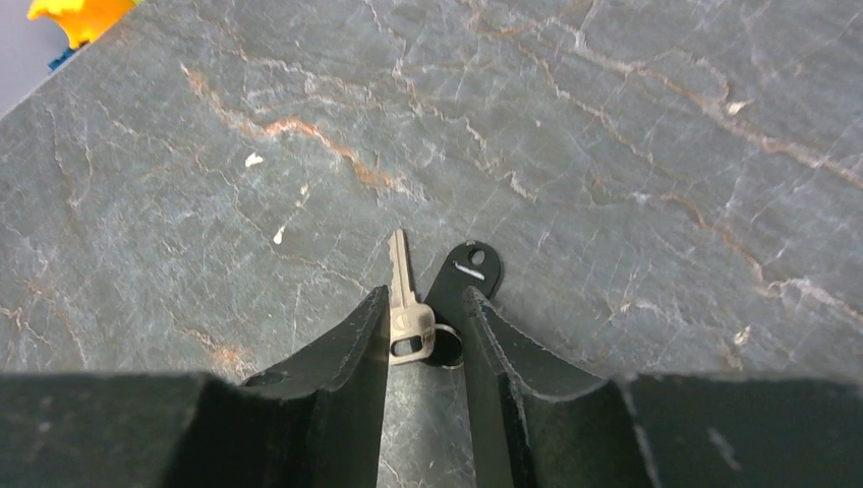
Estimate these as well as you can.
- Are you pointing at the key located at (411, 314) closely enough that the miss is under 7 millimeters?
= No.
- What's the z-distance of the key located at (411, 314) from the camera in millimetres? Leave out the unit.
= 164
